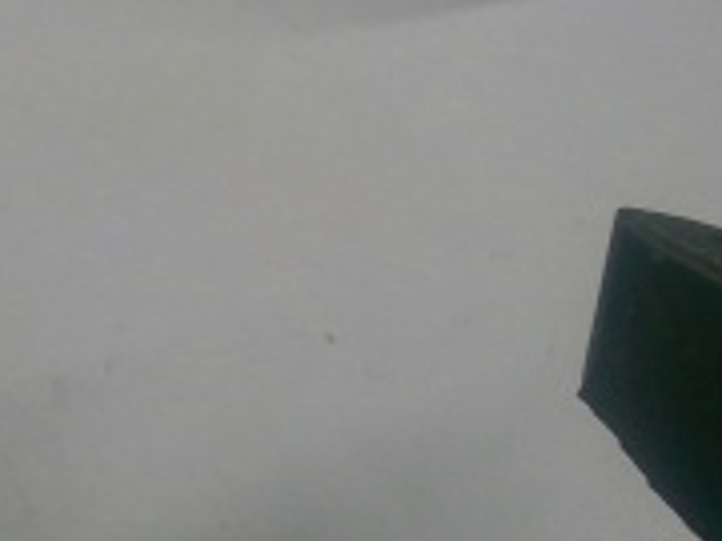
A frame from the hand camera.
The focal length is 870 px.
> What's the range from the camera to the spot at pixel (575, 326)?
approximately 18.4 centimetres
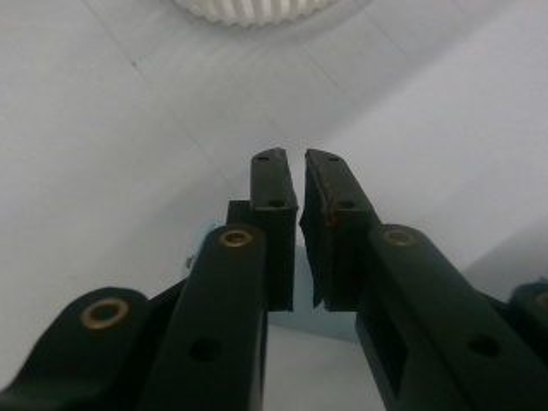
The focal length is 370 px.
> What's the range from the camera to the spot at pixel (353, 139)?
approximately 14.9 centimetres
